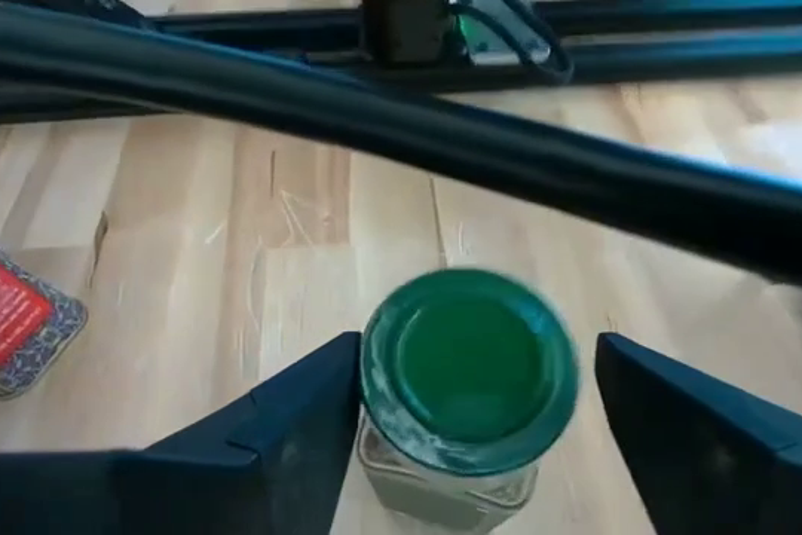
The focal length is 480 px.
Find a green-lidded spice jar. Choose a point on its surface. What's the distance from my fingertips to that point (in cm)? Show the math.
Where the fingertips would meet: at (482, 351), depth ≈ 10.9 cm
Green-lidded spice jar: at (470, 357), depth ≈ 9.8 cm
Forward = object depth - fingertip depth = 9.8 - 10.9 = -1.1 cm
Right of the fingertips ≈ -0.4 cm
Down from the fingertips ≈ -0.1 cm
Straight-line distance = √(forward² + right² + down²) = √((-1.1)² + (-0.4)² + (-0.1)²) = 1.2 cm
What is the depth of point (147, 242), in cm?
23.9
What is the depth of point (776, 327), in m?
0.22
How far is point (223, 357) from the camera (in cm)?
20.8
